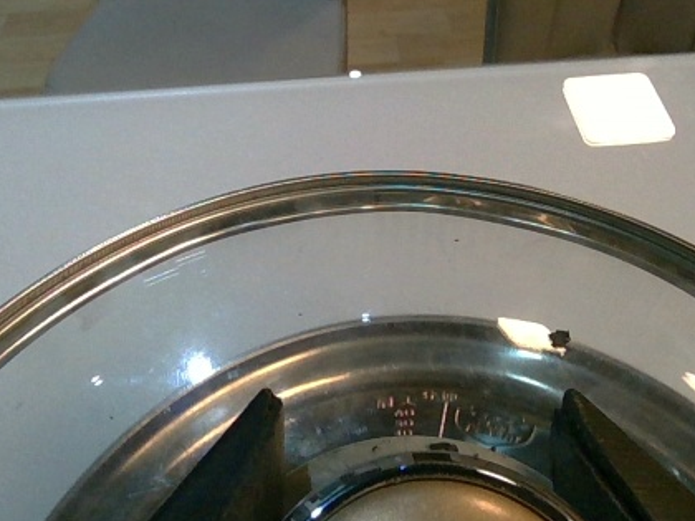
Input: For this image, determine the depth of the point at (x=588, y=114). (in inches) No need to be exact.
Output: That's 19 in.
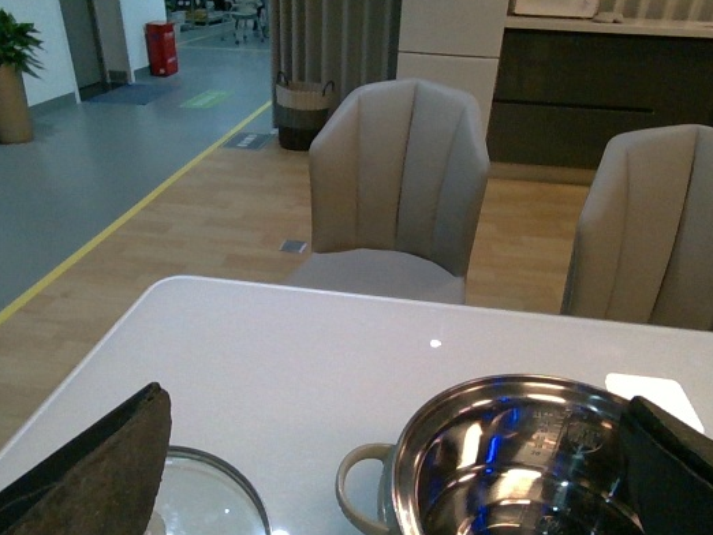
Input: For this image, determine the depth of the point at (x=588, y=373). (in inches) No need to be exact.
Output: That's 27 in.
